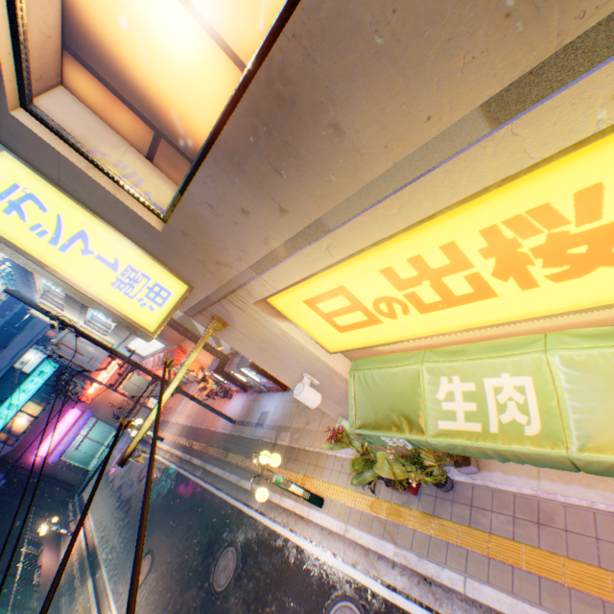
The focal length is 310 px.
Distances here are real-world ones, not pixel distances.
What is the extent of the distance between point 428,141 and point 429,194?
34cm

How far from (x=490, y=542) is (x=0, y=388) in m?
39.0

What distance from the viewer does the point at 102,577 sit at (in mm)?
14859

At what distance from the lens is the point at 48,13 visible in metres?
2.53

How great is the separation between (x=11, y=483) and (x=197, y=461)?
86.5 ft

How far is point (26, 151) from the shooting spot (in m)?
3.32

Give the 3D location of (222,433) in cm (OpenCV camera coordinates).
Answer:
(-406, 604, 1469)

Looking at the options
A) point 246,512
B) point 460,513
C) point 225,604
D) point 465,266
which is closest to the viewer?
point 465,266

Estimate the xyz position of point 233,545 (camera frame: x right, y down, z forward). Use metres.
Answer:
(-2.32, 7.53, 9.70)

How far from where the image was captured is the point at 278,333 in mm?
4484

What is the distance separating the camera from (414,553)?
576 centimetres

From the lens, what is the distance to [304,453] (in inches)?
380

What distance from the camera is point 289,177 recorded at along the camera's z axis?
2305mm

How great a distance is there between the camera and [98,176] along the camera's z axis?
3281 millimetres

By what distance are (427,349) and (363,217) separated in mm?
2225

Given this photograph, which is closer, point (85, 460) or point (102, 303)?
point (102, 303)

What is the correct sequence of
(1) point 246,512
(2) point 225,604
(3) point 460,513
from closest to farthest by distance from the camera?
1. (3) point 460,513
2. (2) point 225,604
3. (1) point 246,512

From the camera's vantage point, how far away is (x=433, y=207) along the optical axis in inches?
81.1

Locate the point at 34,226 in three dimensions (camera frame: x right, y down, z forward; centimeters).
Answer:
(-304, -89, 342)

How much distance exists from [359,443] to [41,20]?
6.93 m

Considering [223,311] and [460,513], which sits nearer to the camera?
[223,311]

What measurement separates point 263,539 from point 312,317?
840 cm

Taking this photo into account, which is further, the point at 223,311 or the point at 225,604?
the point at 225,604
